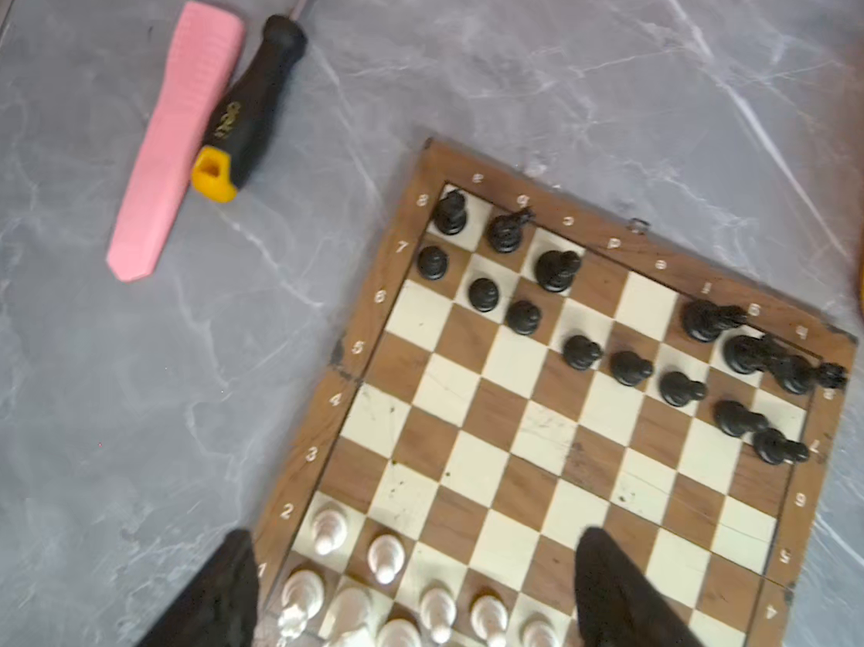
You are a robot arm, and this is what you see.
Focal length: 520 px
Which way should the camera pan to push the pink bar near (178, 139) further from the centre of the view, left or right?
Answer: right
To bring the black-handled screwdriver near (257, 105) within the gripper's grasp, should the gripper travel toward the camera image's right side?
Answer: no
